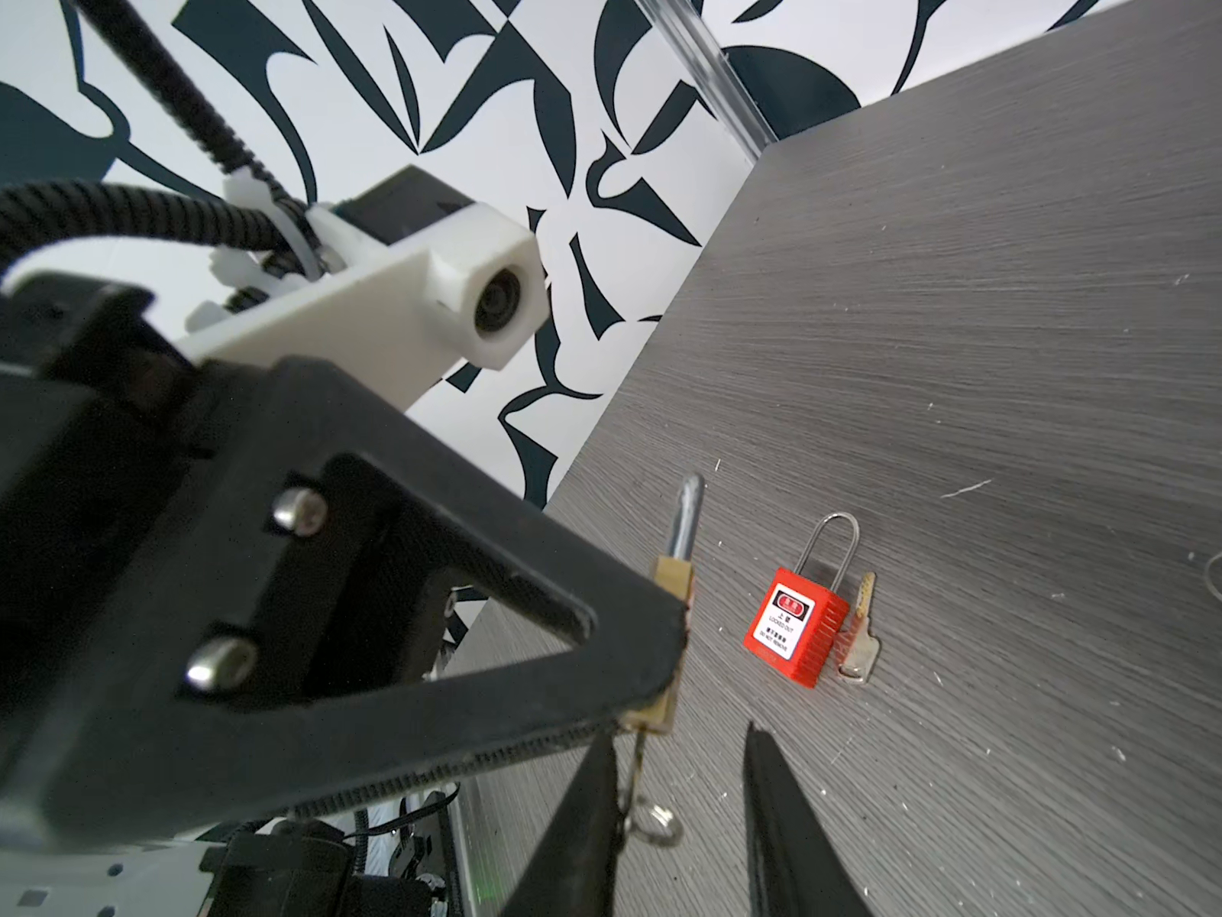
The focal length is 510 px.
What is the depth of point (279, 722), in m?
0.068
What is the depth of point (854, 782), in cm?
22.6
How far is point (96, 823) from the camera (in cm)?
5.8
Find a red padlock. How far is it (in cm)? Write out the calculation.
Pixel: (800, 619)
Opposite edges: (775, 575), (849, 610)
Span in the image = sqrt((849 - 775)^2 + (610 - 575)^2) = 82 px
Physical span: about 4.1 cm
Depth = focal length * physical span / span in the image = 510 * 4.1 / 82 = 25.5 cm
